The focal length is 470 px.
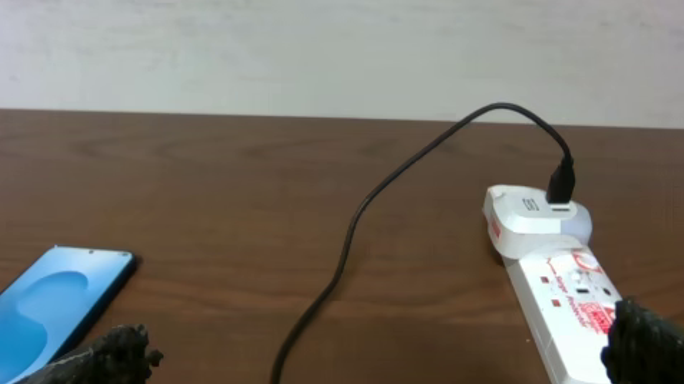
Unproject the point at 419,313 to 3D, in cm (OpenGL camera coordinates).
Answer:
(5.5, -8.6, -32.9)

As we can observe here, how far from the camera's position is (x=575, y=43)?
0.558m

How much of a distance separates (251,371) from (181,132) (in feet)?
1.230

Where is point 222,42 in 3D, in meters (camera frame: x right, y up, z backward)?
(-0.147, 0.186, -0.582)

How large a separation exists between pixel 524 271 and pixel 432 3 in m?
0.354

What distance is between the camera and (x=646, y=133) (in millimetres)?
600

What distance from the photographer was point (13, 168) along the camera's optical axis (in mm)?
502

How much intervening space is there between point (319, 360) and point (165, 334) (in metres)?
0.104

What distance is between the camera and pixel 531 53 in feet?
1.861

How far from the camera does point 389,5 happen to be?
54.8 centimetres

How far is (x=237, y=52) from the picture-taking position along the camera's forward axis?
23.11 inches

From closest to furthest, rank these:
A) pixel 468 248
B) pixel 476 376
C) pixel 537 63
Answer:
pixel 476 376, pixel 468 248, pixel 537 63

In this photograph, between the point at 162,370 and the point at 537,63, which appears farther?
the point at 537,63

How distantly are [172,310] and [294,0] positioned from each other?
386 millimetres

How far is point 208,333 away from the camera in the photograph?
1.024ft

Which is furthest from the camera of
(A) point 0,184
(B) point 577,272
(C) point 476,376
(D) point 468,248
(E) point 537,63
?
(E) point 537,63

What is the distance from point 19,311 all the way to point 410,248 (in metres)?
0.285

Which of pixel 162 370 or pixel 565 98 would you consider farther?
pixel 565 98

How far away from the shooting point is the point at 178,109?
2.076 feet

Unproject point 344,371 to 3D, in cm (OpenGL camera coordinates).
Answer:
(0.2, -11.1, -28.7)

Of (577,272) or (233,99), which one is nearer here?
(577,272)

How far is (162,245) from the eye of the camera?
392 mm

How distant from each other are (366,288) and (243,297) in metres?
0.090
